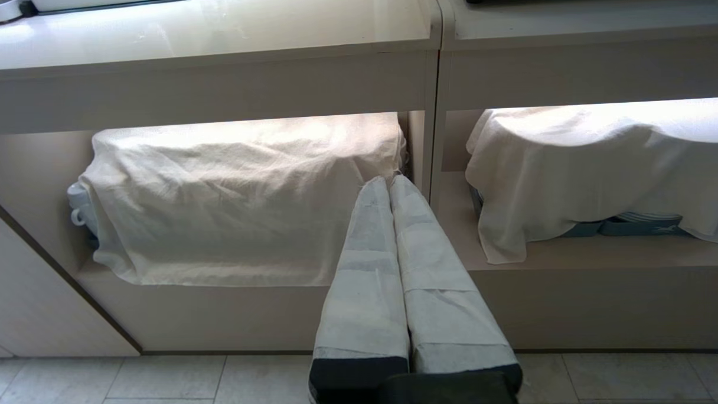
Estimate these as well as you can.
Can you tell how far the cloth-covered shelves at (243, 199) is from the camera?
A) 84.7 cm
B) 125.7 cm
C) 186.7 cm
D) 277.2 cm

A)

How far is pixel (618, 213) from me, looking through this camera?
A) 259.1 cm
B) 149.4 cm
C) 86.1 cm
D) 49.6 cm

C)

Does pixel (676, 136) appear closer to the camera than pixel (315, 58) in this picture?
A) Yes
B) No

B)

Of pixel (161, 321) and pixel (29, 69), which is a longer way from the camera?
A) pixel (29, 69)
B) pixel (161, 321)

B)

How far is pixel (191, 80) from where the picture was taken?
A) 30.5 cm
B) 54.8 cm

B)

